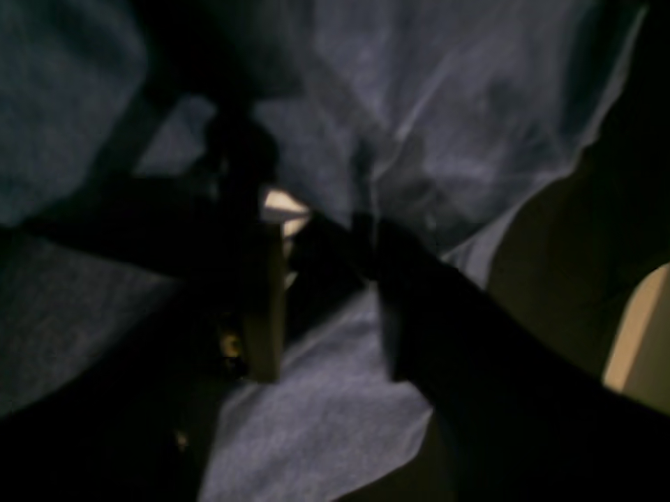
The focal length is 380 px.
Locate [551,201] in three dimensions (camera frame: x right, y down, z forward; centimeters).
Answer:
(14.2, -3.2, 25.4)

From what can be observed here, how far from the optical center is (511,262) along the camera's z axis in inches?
9.88

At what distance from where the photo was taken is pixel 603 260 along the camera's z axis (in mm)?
316

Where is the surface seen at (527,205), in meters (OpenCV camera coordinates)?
(0.119, -0.028, 0.240)

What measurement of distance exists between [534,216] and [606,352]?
0.242 metres

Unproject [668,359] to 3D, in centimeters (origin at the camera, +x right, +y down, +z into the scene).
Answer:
(36.2, 11.8, 41.9)

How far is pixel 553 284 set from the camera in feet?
0.949

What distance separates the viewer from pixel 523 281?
0.266m

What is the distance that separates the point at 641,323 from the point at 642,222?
153mm

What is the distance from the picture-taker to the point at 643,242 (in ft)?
1.127

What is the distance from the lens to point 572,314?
0.320 meters

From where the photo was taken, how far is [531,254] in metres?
0.261

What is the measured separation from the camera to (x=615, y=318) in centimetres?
37.1

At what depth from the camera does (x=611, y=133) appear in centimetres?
26.8
